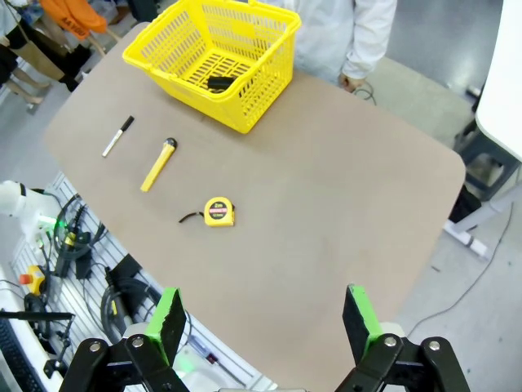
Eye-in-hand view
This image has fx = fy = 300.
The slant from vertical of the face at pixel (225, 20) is 10°.
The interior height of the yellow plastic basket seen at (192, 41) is 18.3 centimetres.
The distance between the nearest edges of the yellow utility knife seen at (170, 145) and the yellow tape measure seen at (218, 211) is 13.4 centimetres.
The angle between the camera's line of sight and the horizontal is 67°.
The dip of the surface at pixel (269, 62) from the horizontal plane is 74°.
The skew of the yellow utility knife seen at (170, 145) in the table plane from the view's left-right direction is 60°.
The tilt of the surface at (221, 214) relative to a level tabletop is 2°.
